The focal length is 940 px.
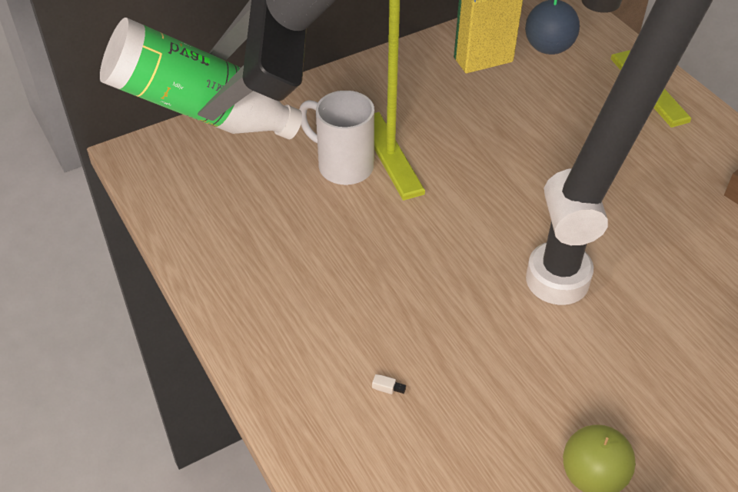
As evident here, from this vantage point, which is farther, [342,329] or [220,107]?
[342,329]

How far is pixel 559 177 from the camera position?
995mm

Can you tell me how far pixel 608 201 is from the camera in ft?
3.869

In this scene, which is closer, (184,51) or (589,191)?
(184,51)

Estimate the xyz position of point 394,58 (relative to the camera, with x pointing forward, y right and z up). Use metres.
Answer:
(1.104, 0.030, 0.220)

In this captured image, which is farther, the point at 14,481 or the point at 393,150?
the point at 14,481

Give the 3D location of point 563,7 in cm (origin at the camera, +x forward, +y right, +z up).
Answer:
(113.8, 23.6, 29.0)

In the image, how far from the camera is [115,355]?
2083 mm

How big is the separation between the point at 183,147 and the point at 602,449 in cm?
67.2

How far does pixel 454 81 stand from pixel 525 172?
0.201m

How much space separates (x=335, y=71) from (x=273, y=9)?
62.7 cm

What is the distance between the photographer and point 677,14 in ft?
2.617

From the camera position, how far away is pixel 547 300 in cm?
106.6

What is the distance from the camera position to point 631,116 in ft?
2.882

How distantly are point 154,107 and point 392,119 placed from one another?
0.328m

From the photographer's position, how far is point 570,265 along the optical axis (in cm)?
103.8

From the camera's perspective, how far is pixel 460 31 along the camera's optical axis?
114.6 cm
